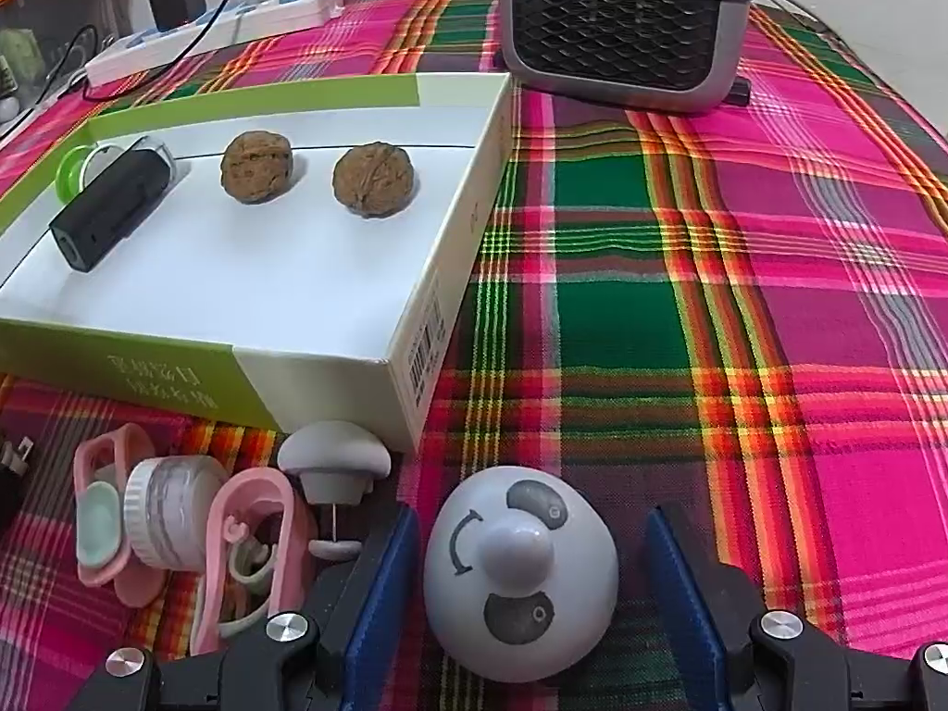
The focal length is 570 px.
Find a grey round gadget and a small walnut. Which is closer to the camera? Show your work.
Grey round gadget: pixel (523, 561), depth ≈ 9.6 cm
Small walnut: pixel (374, 177), depth ≈ 18.3 cm
Depths: 9.6 < 18.3
Closer to the camera: grey round gadget
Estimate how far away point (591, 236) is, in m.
0.189
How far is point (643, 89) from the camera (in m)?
0.234
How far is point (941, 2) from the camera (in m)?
0.391
